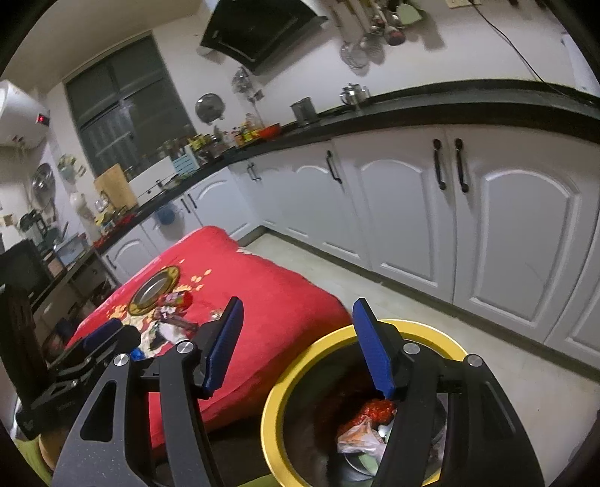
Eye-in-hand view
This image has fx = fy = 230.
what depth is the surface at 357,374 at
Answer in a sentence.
The depth is 34.0 centimeters.
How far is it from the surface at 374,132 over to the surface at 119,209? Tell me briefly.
~215.4 centimeters
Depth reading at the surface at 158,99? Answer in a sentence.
The surface at 158,99 sits about 167.5 centimeters away.
